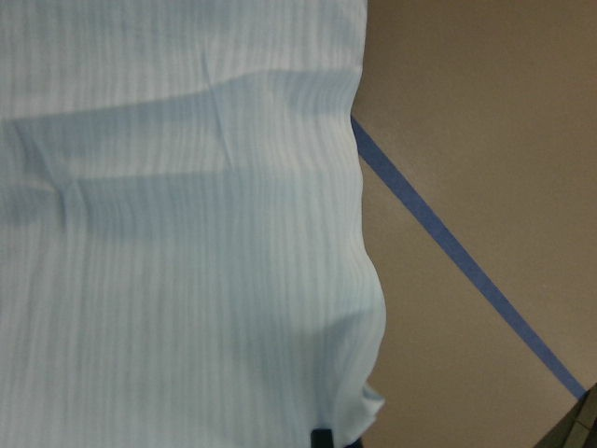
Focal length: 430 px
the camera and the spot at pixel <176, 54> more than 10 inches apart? Nope
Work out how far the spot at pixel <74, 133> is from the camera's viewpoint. Looks like 17.6 centimeters.
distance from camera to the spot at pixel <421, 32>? Around 20.8 centimeters.
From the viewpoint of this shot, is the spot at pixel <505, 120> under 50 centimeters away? Yep
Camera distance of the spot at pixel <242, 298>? 19.4 centimeters, roughly.
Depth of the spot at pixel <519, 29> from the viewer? 22.3 centimeters, roughly.
